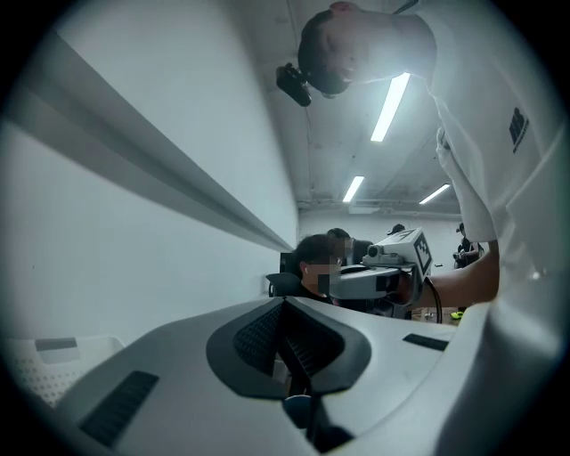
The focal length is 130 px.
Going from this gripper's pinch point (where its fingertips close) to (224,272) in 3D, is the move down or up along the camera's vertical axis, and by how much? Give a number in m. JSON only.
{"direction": "down", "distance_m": 0.268}

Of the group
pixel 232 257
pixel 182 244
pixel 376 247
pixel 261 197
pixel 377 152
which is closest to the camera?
pixel 376 247

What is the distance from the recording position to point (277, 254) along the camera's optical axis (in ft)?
7.67

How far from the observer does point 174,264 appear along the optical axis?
49.5 cm

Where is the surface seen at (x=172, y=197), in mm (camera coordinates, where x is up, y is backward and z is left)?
(133, -497, 508)

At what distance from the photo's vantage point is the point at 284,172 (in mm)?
2277

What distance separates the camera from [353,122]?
1815 mm

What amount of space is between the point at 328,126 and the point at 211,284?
2713 millimetres

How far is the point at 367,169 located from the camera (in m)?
2.88

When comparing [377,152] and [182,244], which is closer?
[182,244]

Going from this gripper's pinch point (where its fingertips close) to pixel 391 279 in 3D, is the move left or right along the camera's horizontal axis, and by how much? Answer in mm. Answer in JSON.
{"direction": "right", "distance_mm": 134}

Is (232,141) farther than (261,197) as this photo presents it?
No

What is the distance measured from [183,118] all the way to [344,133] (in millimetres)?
2603

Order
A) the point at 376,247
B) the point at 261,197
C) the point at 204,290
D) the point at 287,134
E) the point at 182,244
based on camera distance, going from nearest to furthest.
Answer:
the point at 376,247 < the point at 182,244 < the point at 204,290 < the point at 261,197 < the point at 287,134

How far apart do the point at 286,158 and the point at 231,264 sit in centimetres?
231.1

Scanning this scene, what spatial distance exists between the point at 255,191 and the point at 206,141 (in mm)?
571

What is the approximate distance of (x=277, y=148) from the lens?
1.80 m

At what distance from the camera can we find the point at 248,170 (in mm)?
921

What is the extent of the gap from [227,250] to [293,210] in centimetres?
255.5

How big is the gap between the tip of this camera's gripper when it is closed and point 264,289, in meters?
1.70

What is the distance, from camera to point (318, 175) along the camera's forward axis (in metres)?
3.19

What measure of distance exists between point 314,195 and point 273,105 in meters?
2.89

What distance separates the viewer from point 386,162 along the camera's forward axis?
2.54m

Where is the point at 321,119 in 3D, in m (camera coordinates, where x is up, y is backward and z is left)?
(1.778, -1.844, -0.620)

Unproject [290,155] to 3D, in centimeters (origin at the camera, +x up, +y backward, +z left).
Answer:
(140.5, -246.2, -12.1)

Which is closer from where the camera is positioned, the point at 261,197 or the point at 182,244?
the point at 182,244

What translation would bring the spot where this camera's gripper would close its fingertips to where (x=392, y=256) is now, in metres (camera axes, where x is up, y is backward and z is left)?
(0.008, -0.061, -0.157)
